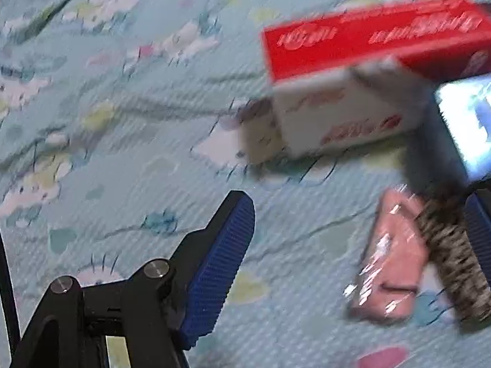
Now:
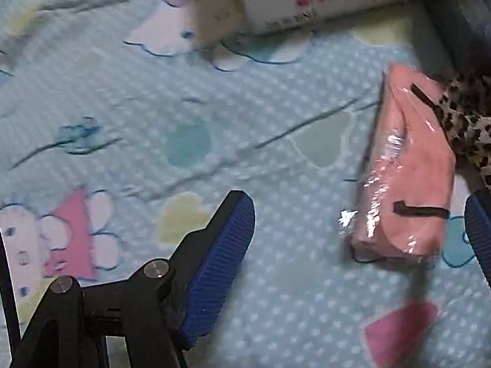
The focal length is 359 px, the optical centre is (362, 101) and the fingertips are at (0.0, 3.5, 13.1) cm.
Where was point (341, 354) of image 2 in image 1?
out of view
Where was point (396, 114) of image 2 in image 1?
[387, 224]
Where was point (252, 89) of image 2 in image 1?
[289, 202]
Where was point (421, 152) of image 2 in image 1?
[402, 250]
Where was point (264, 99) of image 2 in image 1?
[298, 209]
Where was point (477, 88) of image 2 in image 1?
[447, 205]
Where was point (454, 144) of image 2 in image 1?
[426, 244]
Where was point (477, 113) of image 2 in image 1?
[444, 224]
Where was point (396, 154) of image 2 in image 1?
[385, 251]
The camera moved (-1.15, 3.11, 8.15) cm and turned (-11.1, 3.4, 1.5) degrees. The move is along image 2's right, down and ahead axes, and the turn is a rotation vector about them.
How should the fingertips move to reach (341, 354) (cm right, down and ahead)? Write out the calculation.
Same point in image 1: out of view, so can't triangulate
Depth ~ 11.8 cm
Right of the camera ~ -0.8 cm
Down from the camera ~ 10.2 cm
Offset = (right, down, depth) - fingertips = (-0.8, 10.2, 11.8) - (0.0, 3.5, 13.1) = (-0.8, 6.7, -1.3) cm
Between the fingers? no
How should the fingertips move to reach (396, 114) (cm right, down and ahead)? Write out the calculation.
Same point in image 1: (387, 224)
Lens distortion: too large to triangulate
Depth ~ 16.0 cm
Right of the camera = (x - centre x) * depth / focal length = (396 - 362) * 16.0 / 359 = 1.5 cm
Down from the camera = (y - centre y) * depth / focal length = (114 - 101) * 16.0 / 359 = 0.6 cm
Offset = (right, down, depth) - fingertips = (1.5, 0.6, 16.0) - (0.0, 3.5, 13.1) = (1.5, -2.9, 2.9) cm
Between the fingers? no
